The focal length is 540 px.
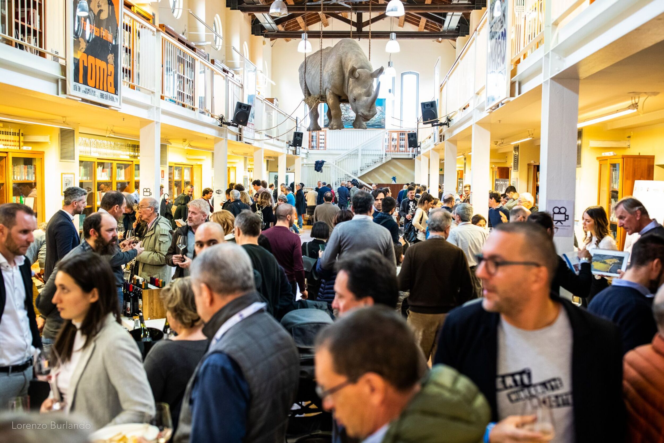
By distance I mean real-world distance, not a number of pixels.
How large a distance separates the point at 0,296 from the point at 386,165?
25.7m

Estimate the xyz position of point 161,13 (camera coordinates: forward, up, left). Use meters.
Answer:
(13.95, 5.35, 4.38)

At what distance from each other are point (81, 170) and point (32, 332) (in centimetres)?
882

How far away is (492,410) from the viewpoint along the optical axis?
1.68 meters

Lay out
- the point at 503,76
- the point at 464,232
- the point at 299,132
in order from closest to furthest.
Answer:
the point at 464,232, the point at 503,76, the point at 299,132

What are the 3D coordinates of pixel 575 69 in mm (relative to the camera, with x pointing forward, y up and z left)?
(4895, 1368, -2201)

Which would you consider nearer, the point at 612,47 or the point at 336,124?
the point at 612,47

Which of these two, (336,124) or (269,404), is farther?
(336,124)

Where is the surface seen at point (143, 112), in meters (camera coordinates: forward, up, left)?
(8.34, 1.67, 2.90)

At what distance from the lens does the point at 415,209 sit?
34.5ft

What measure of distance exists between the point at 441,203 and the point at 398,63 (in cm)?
2090

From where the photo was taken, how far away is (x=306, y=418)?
3375mm

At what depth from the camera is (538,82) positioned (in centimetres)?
554

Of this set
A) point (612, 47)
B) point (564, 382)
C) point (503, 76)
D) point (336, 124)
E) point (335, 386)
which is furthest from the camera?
point (336, 124)

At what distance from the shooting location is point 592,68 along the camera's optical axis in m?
4.80

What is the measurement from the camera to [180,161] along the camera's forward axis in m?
16.8

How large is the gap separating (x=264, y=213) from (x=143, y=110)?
8.21ft

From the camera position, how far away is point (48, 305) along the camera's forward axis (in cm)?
318

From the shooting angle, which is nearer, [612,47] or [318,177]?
[612,47]

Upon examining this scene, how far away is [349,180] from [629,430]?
1006 inches

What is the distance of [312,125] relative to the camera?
29.8 ft

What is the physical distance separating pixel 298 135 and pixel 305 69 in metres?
12.4

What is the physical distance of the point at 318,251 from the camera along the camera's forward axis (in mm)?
5895
